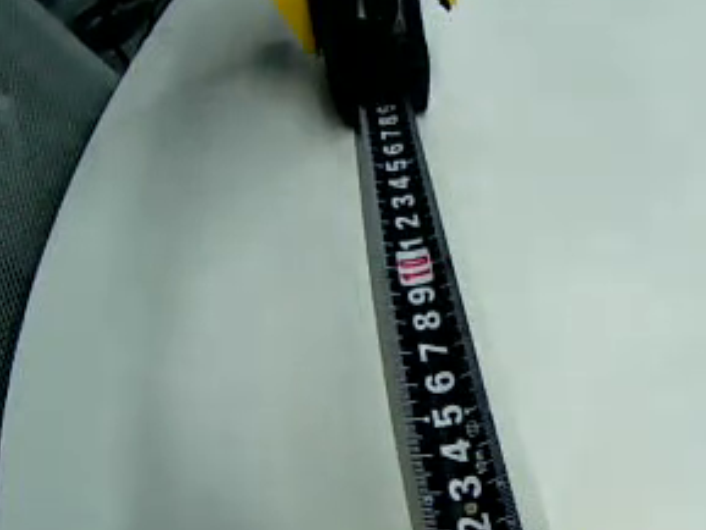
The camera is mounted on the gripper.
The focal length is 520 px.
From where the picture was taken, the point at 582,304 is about fifteen centimetres away.
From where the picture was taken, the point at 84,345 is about twenty centimetres away.
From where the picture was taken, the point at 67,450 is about seventeen centimetres away.
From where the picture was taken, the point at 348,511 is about thirteen centimetres away.
